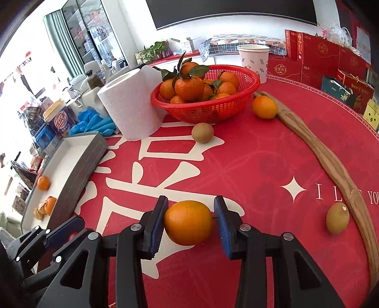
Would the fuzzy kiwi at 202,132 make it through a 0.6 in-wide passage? no
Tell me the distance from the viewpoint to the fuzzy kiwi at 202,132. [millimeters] 168 mm
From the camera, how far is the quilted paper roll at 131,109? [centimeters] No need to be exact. 18 cm
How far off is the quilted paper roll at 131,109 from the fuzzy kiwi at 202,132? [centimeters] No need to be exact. 11 cm
